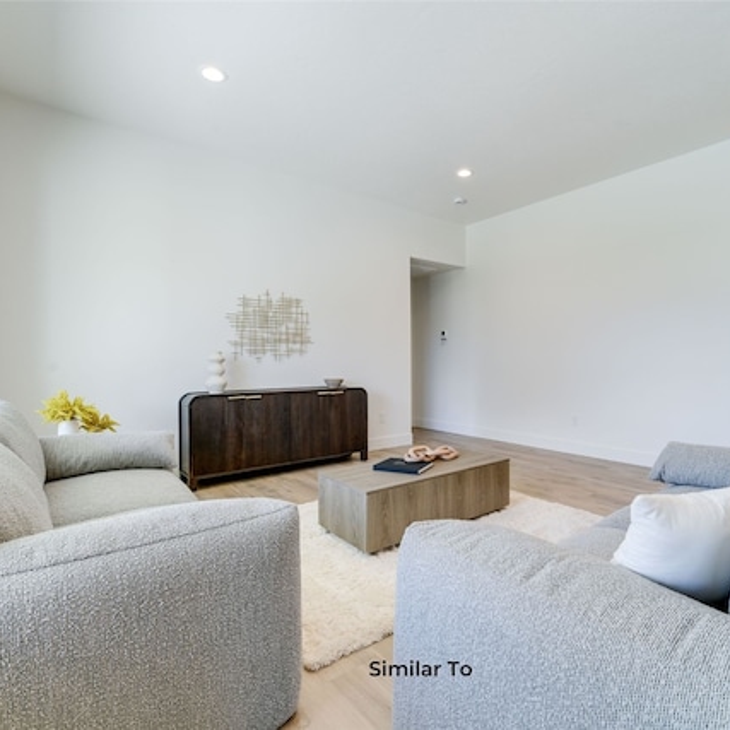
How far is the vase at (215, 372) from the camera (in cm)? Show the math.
Opposite edges: (217, 352), (217, 393)
True size ≈ 34.8 cm
Apparent size = 393 - 352 = 41 px
Focal length ≈ 450 px
Depth = focal length · true size / apparent size = 450 · 34.8 / 41 = 382.0 cm
